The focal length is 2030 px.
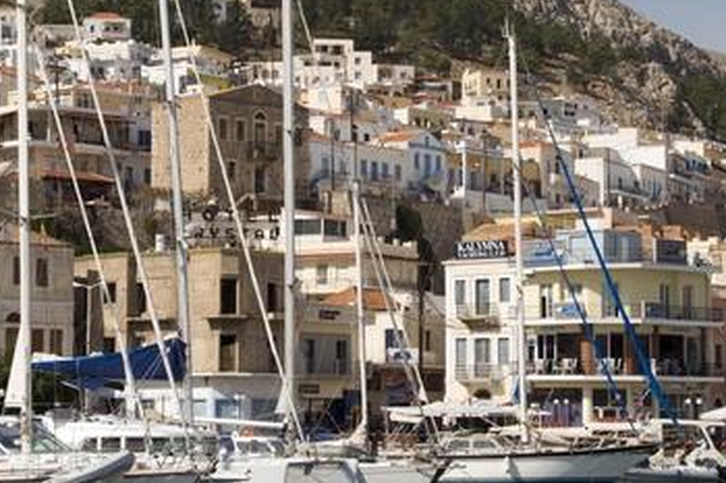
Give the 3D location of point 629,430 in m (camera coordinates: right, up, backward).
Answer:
(8.92, -6.33, -69.09)

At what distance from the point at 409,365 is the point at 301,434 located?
1204 centimetres

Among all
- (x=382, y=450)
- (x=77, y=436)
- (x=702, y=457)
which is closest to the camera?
(x=77, y=436)

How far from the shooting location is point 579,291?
3105 inches

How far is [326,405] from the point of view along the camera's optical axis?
75.8m

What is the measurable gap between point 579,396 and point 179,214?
33.7m

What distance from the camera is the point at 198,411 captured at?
61745 millimetres

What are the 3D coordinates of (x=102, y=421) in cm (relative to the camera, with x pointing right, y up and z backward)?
(-601, -418, -4676)

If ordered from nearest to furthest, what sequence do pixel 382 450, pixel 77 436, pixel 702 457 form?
1. pixel 77 436
2. pixel 382 450
3. pixel 702 457

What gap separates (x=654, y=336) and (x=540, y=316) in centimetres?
445

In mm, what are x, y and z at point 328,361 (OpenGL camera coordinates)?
(-1294, -4534, -76758)

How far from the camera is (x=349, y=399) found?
7726cm

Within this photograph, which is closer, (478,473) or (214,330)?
(478,473)

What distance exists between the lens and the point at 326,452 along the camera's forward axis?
162ft

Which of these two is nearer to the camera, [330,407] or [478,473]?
[478,473]

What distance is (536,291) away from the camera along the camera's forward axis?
80.3 meters

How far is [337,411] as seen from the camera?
249 ft

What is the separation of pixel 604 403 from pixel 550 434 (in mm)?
13587

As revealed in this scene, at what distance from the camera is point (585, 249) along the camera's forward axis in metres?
80.3

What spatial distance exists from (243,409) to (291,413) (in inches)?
616

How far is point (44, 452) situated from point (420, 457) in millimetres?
15672

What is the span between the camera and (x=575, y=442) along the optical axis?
64549 millimetres

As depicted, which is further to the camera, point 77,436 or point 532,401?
point 532,401
